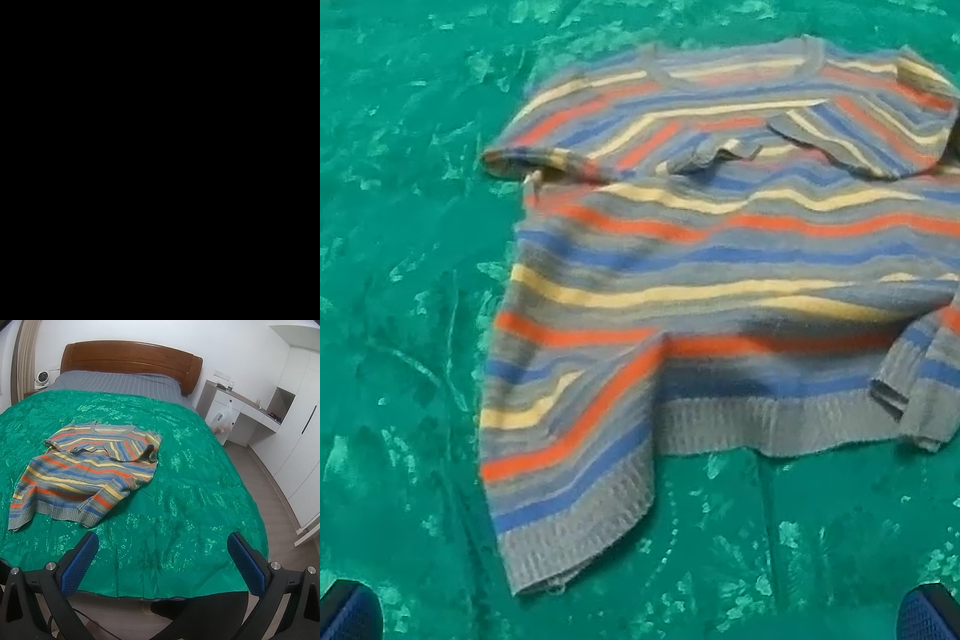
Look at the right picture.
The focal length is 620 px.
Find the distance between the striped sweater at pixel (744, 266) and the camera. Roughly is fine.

I'd estimate 37 cm.

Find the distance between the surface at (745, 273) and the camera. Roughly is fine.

I'd estimate 37 cm.

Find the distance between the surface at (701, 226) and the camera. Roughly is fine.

I'd estimate 40 cm.

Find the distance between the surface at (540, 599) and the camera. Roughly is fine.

I'd estimate 27 cm.

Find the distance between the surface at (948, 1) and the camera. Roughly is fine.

I'd estimate 71 cm.

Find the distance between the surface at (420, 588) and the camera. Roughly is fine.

I'd estimate 28 cm.

